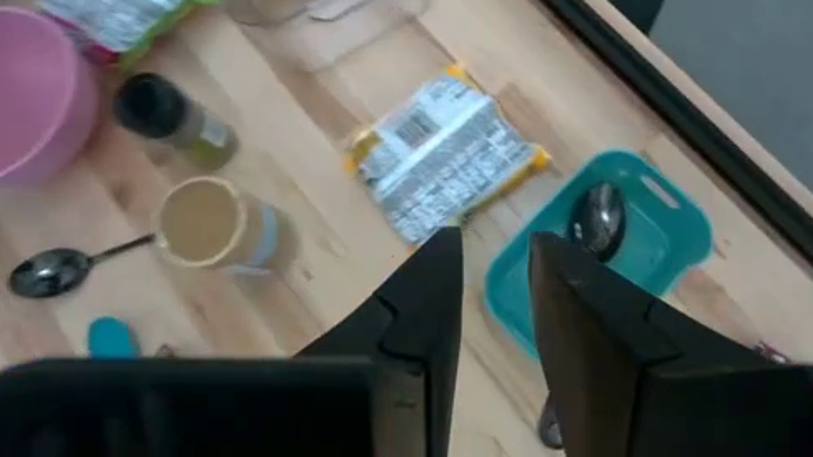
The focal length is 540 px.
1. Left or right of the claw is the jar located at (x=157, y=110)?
Left
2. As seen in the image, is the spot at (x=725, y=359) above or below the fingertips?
Below
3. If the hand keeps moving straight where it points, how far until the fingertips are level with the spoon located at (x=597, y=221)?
27.1 cm
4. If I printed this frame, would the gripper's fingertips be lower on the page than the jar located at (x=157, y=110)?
Yes
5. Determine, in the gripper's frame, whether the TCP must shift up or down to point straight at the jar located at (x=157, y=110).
Down
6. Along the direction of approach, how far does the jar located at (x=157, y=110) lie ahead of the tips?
26.0 cm
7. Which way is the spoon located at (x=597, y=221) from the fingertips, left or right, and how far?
10.2 cm to the right
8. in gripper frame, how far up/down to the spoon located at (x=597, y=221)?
13.1 cm down
